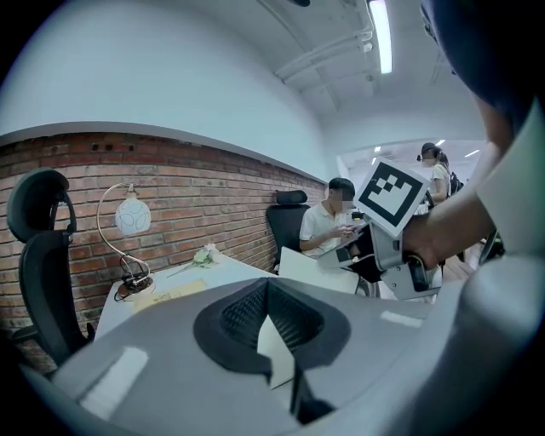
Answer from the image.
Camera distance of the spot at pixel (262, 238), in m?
Close to 1.133 m.

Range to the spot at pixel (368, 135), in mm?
Looks like 2115 mm.

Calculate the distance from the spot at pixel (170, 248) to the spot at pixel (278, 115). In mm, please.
They're about 1563 mm apart.

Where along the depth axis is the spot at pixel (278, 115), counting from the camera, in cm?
It's about 120.7 cm away.

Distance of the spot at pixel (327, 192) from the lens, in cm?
Somewhere near 279.2 cm.

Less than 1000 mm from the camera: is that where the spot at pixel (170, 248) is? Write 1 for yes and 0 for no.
1

